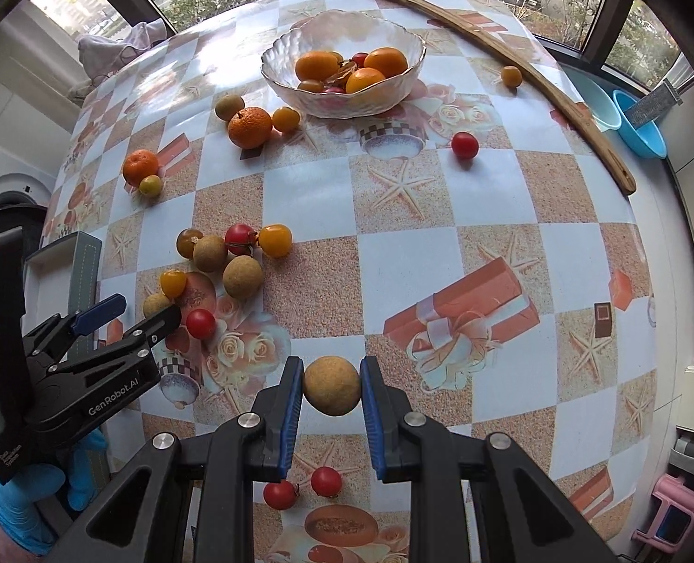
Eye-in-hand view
point (x=325, y=291) to the brown fruit @ (x=332, y=386) straight line:
0.088 meters
the brown fruit @ (x=332, y=386) depth from viewpoint:
0.100 meters
3D dist point (x=387, y=276) to point (x=324, y=432):
0.107 meters
nearer to lens (point (x=325, y=291) / point (x=434, y=514)):
Point (x=434, y=514)
point (x=324, y=432) depth:
0.165 meters
depth of point (x=282, y=518):
0.154 meters
